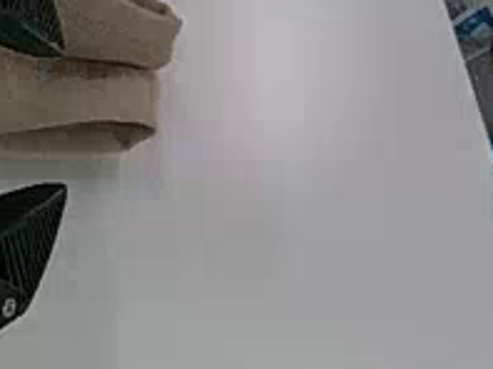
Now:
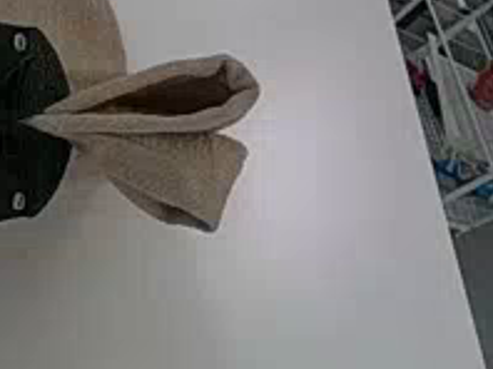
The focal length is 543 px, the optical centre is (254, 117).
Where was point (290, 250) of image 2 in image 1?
[312, 6]
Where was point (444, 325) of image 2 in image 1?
[442, 73]
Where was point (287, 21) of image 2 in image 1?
out of view
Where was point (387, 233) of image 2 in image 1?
[391, 0]
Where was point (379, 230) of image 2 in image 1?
out of view
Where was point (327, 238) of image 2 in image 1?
out of view
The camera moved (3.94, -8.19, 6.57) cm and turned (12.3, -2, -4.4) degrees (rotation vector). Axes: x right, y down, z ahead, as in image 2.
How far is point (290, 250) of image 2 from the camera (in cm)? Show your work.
Match in image 1: (312, 6)
Lens distortion: small
Corrected for the turn = (312, 6) rotated by (-12.3, 2, 4.4) degrees = (334, 129)
Disparity in y = 129 - 250 = -121 px
Pixels from centre = 129 - 117 = 12 px
Depth = (focal length · move down - pixels from centre · move ahead) / disparity = (543 · (-8.19) - 12 · 6.57) / (-121) = (-4447.17 - 78.84) / (-121) = -4526.01 / (-121) = 37.4 cm
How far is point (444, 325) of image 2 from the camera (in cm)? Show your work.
Match in image 1: (442, 73)
Lens distortion: small
Corrected for the turn = (442, 73) rotated by (-12.3, 2, 4.4) degrees = (464, 206)
Disparity in y = 206 - 325 = -119 px
Pixels from centre = 206 - 117 = 89 px
Depth = (focal length · move down - pixels from centre · move ahead) / disparity = (543 · (-8.19) - 89 · 6.57) / (-119) = (-4447.17 - 584.73) / (-119) = -5031.9 / (-119) = 42.3 cm
